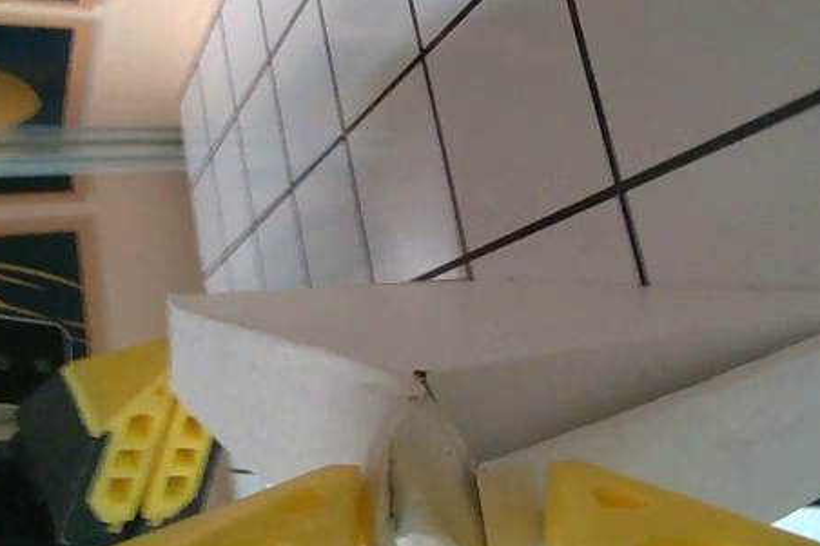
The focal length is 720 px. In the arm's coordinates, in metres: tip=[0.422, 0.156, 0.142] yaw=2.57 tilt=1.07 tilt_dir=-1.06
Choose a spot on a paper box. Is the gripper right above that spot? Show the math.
Paper box: pixel (750, 401)
Where the gripper would land: (606, 462)
Offset right in the image ≈ 0.001 m
Offset up in the image ≈ 0.004 m
Image right, in the arm's axes = (cos(yaw), sin(yaw)) = (cos(2.57), sin(2.57)) = (-0.841, 0.541)
Image up, in the arm's axes = (-sin(yaw), cos(yaw)) = (-0.541, -0.841)
Move = offset right × image right + offset up × image up = 0.001 × (-0.841, 0.541) + 0.004 × (-0.541, -0.841) = (-0.003, -0.003) m
New position = tip + move = (0.422, 0.156) + (-0.003, -0.003) = (0.419, 0.153) m
Length of the move = √((-0.003)² + (-0.003)²) = 0.004 m
Lined up (within 0.02 m)? 0.004 < 0.02, so yes
